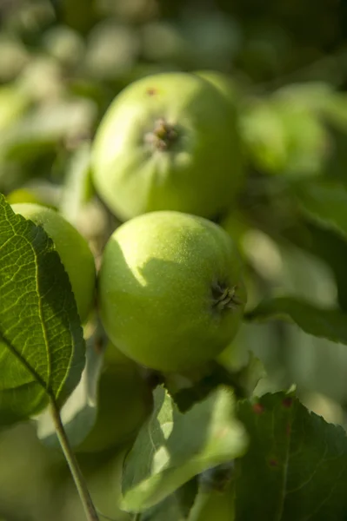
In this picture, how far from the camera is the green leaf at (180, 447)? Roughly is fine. It's roughly 382 millimeters from the lens.
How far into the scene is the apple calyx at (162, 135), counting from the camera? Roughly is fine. About 467 millimeters.
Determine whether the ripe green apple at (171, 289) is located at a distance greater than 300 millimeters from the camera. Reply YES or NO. YES
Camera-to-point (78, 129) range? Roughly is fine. It's 592 millimeters away.
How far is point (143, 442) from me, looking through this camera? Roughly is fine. 410 millimeters from the camera.
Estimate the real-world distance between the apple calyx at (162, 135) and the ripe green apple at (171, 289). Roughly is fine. I get 77 millimeters.
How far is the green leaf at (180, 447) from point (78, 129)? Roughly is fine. Approximately 252 millimeters.
